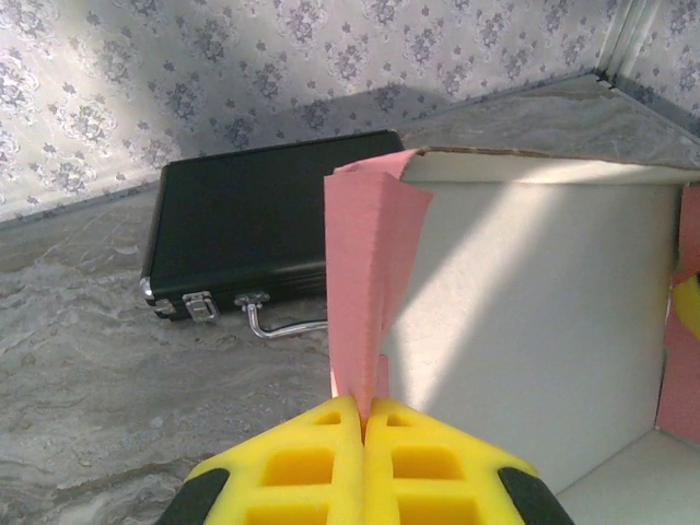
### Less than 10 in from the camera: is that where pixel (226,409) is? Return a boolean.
false

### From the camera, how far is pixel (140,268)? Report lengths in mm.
502 mm.

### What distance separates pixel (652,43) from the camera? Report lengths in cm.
It's 70.0 cm away.

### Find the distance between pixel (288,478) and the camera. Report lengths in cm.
Approximately 7.3 cm.

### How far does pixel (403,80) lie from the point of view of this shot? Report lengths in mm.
Roughly 649 mm from the viewpoint.

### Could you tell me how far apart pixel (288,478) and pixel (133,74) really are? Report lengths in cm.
I get 57.5 cm.

